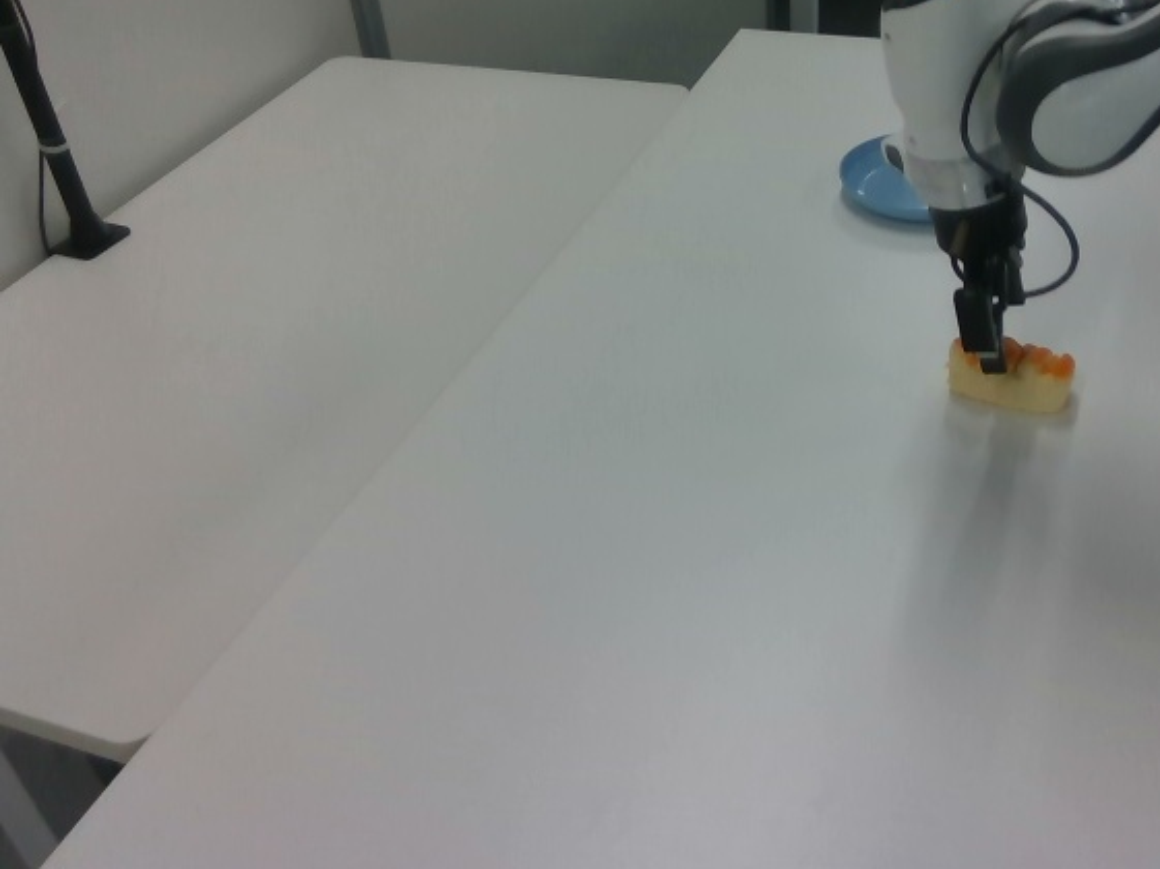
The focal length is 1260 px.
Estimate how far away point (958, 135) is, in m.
0.950
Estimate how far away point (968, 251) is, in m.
1.022
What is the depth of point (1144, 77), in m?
0.815
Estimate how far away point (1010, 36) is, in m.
0.901
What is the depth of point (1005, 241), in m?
1.015
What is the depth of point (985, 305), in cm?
101.4
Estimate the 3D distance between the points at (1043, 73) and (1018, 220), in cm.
20.1
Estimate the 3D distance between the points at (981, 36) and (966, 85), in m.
0.036
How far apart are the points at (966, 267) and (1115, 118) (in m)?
0.227
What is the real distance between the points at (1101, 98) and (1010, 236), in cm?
20.6
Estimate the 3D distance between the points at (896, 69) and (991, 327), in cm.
23.0
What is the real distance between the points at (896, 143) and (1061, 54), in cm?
21.9
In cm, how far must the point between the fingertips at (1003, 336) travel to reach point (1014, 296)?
4.5
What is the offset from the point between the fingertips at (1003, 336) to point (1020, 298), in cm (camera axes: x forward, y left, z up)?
2.1, -2.1, 3.4
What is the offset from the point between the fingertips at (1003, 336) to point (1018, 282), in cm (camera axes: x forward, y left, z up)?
0.9, -1.5, 4.8
